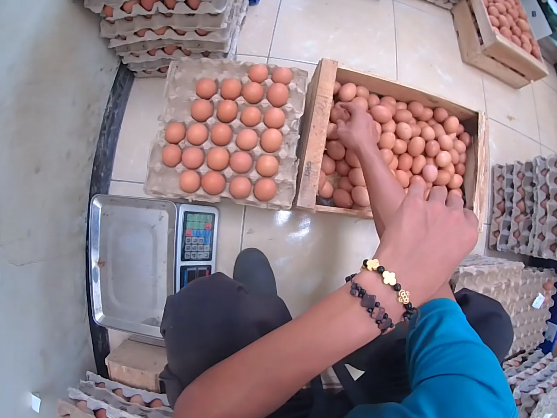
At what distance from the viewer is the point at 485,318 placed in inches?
12.78

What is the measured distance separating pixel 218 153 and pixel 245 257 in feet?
0.912

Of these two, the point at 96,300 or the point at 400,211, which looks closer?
the point at 400,211

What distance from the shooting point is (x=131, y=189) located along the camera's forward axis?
697 mm

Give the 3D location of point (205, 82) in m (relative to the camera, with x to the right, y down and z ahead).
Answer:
(-0.153, -0.257, 0.514)

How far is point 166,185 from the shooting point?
53.9 centimetres

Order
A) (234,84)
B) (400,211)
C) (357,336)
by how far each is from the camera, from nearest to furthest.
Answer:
(357,336) → (400,211) → (234,84)

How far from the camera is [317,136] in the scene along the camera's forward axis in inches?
22.54

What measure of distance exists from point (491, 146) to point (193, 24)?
3.331 feet

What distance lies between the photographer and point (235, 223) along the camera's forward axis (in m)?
0.834

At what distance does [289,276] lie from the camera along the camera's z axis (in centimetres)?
70.3

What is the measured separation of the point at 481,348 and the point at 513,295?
57.3cm

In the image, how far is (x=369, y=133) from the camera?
524 mm

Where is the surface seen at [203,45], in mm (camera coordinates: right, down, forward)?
(-179, -371, 539)

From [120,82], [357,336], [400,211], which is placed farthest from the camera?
[120,82]

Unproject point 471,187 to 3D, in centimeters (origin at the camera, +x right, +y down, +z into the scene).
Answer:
(55.6, -6.3, 66.1)

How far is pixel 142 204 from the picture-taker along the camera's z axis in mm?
576

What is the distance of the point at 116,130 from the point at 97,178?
0.493 ft

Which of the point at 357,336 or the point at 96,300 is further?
the point at 96,300

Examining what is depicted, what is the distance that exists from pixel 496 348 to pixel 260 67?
69.5 centimetres

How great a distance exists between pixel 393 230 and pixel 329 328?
3.78 inches

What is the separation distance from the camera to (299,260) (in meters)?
0.709
